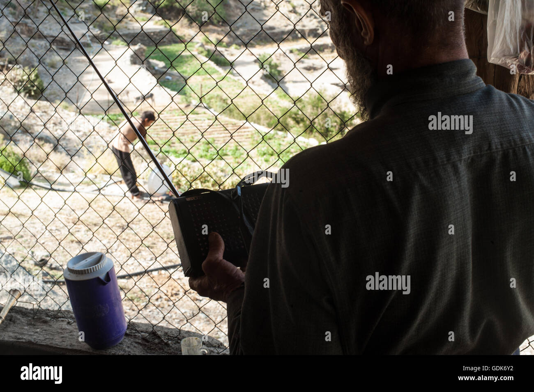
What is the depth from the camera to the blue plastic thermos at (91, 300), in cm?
173.5
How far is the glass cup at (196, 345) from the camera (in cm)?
178.2
